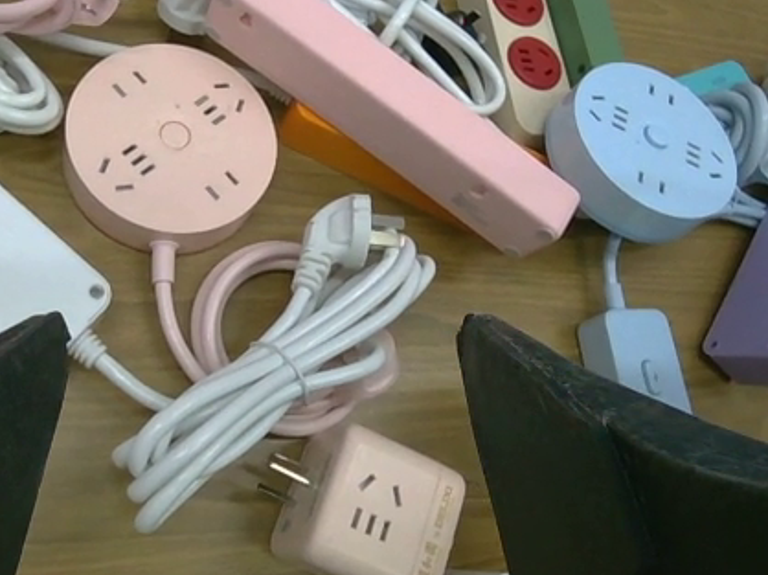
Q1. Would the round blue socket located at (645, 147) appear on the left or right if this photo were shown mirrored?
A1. left

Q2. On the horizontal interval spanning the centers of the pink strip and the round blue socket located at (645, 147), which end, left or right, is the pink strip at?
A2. left

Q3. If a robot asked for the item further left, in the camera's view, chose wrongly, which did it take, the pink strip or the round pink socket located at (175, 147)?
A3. the pink strip

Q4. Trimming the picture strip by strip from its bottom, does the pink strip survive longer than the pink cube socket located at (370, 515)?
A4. yes

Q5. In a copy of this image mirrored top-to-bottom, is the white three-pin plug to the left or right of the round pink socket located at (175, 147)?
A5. right

